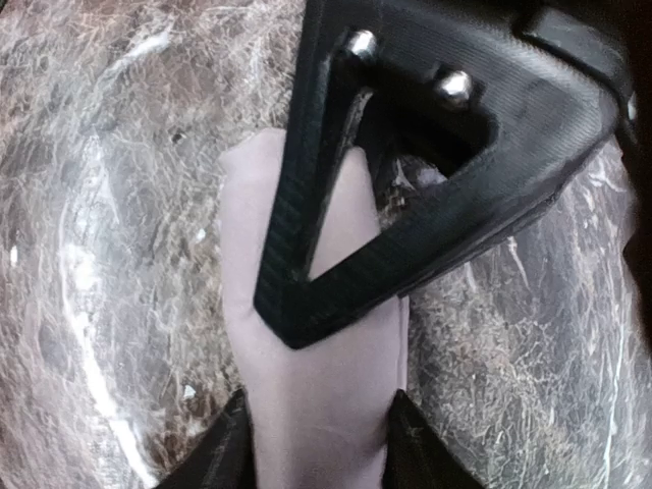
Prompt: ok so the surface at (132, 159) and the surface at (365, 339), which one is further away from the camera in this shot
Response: surface at (132, 159)

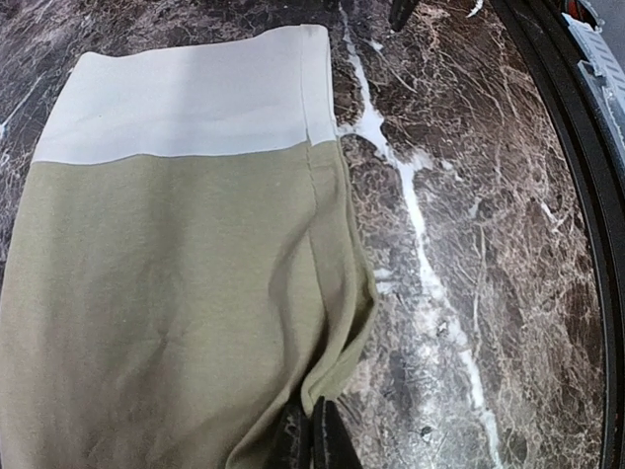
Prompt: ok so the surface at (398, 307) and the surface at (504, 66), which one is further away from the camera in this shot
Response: surface at (504, 66)

